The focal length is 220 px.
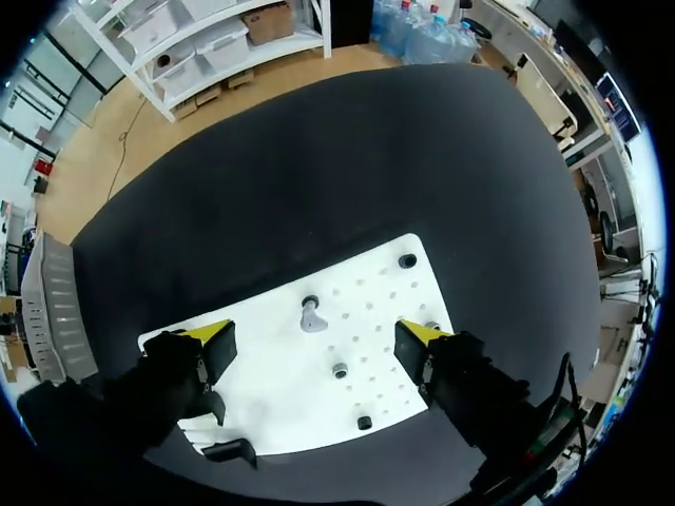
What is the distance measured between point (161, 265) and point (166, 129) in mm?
1554

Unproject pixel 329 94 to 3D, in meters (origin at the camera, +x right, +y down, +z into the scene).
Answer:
(0.006, -0.167, 0.204)

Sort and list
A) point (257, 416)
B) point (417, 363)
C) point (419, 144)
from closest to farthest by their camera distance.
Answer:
point (417, 363)
point (257, 416)
point (419, 144)

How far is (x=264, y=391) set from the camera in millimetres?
156

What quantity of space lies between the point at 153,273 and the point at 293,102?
235mm

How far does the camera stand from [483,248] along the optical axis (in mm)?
174

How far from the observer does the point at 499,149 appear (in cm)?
18.9

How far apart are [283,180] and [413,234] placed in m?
0.121

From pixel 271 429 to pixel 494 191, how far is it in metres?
0.325

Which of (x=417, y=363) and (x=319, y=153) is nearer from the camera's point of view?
(x=417, y=363)

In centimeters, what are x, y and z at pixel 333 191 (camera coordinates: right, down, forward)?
(0.8, -4.7, 18.7)

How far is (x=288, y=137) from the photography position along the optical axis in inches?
7.75

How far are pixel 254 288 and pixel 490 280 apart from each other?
0.218 metres

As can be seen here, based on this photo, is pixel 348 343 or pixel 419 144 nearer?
pixel 348 343

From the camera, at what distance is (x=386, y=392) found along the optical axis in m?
0.153

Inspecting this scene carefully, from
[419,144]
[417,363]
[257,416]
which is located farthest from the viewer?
[419,144]

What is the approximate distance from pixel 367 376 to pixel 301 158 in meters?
0.198

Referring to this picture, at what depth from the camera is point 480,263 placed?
172 millimetres

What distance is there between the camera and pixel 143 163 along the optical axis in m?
1.070

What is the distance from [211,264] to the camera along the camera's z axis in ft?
0.595

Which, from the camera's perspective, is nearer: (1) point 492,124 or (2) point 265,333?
(2) point 265,333

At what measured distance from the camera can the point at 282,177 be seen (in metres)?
0.191

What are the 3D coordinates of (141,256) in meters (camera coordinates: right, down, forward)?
(-0.200, 0.012, 0.185)
